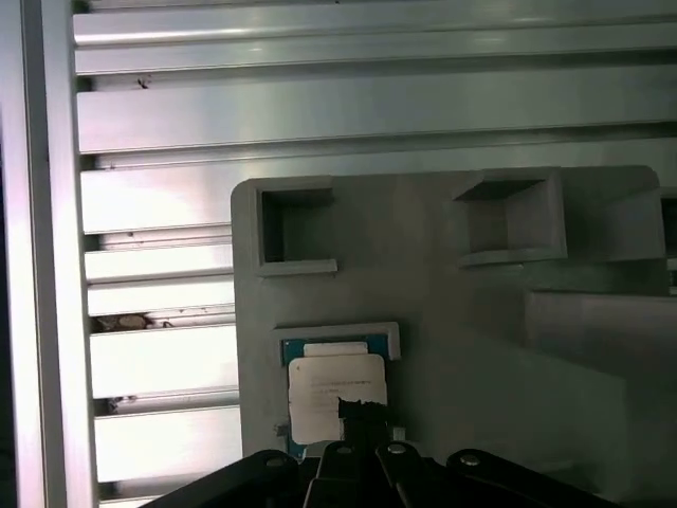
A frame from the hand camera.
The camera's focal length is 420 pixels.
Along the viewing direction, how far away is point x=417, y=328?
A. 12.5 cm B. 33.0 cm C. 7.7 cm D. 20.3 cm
D. 20.3 cm

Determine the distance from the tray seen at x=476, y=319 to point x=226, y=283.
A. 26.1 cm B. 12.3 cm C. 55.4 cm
B. 12.3 cm

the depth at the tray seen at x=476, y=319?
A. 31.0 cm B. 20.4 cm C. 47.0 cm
B. 20.4 cm

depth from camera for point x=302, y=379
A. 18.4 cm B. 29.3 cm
A. 18.4 cm

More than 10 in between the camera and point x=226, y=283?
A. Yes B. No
B. No

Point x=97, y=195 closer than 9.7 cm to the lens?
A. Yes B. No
B. No

